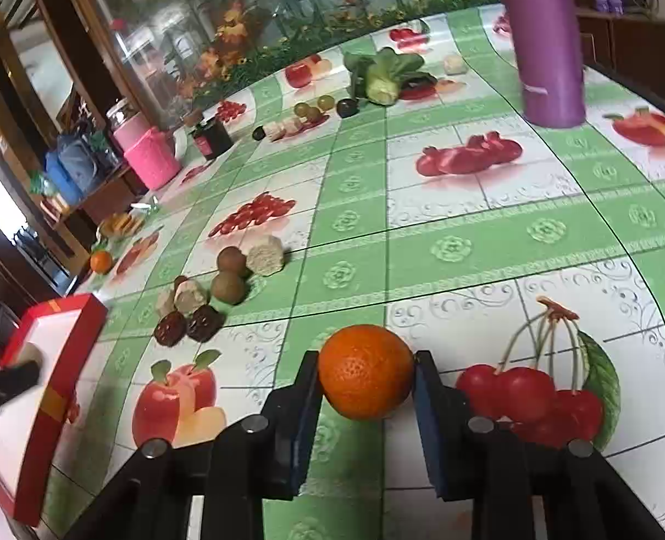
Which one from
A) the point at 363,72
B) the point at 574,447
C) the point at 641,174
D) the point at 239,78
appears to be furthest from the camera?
the point at 239,78

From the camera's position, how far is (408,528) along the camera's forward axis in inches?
3.75

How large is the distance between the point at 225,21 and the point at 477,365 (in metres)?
1.446

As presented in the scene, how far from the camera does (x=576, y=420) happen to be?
3.67 inches

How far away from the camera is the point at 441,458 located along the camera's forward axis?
6.4 centimetres

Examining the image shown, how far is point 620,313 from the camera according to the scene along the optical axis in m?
0.109

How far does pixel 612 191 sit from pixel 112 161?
188.2cm

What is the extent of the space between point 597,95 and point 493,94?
12.2 cm

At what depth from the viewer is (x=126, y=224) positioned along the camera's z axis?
1.488 ft

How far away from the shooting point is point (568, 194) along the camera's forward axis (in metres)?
0.171

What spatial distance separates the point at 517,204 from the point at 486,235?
1.37 inches

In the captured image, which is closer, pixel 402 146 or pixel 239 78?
pixel 402 146

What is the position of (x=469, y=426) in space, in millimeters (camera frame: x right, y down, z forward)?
(32, 37, 69)

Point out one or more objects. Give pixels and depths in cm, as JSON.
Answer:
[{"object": "orange", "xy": [367, 371], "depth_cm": 10.0}, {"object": "purple flask", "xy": [545, 24], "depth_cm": 16.6}]

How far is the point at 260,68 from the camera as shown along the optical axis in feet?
3.905

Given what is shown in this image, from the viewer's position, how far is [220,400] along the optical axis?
171mm

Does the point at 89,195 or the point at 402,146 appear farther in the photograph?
the point at 89,195

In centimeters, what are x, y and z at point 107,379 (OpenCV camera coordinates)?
(-19.3, 9.0, 23.0)
